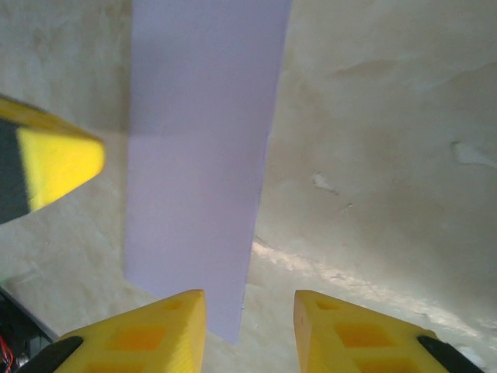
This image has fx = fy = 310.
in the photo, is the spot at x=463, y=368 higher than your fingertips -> no
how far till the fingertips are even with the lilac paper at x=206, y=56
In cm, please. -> 10.0 cm
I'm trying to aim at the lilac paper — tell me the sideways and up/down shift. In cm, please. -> left 2.2 cm, then up 6.6 cm
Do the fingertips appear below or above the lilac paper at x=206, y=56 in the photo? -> below
